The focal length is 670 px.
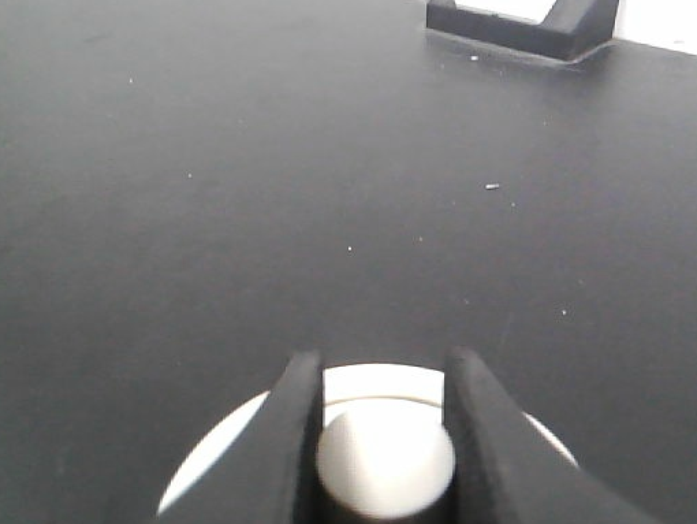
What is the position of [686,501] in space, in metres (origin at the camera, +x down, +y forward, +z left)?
(0.077, 0.218, -0.109)

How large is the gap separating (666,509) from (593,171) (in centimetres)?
22.9

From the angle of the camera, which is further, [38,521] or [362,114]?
[362,114]

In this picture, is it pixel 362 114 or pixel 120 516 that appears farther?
pixel 362 114

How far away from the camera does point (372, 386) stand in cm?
15.2

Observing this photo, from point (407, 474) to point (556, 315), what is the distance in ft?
0.694

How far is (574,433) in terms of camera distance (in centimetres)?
24.1

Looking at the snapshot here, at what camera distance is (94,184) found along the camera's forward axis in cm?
39.3

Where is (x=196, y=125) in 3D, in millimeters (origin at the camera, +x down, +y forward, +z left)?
(-93, 459, 103)

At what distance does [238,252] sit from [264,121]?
157 millimetres

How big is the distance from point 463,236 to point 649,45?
36.0 cm

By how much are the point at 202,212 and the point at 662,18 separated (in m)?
0.442

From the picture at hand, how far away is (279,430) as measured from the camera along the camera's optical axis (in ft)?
0.299

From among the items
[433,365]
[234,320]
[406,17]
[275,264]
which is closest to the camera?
[433,365]

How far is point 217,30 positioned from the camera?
2.061ft

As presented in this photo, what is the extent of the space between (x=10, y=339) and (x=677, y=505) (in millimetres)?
257

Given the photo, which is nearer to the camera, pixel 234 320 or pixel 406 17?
pixel 234 320

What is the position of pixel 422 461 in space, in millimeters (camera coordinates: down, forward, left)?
(29, 100, -11)

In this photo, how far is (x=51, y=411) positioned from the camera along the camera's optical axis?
10.05 inches

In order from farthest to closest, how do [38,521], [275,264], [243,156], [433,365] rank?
[243,156]
[275,264]
[433,365]
[38,521]

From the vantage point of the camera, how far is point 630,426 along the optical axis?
0.797 ft

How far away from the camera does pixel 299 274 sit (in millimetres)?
320

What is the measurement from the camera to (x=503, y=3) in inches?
22.49
